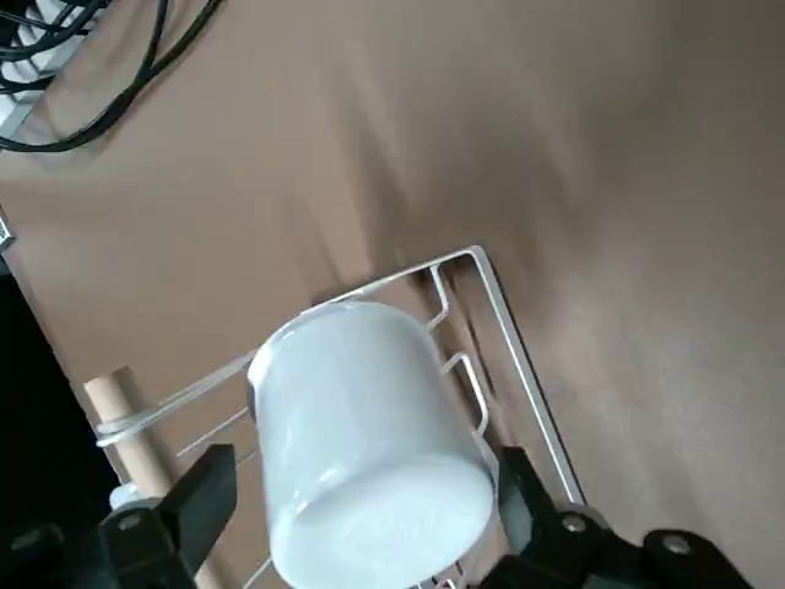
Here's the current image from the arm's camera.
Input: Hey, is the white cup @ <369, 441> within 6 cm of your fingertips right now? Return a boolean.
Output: True
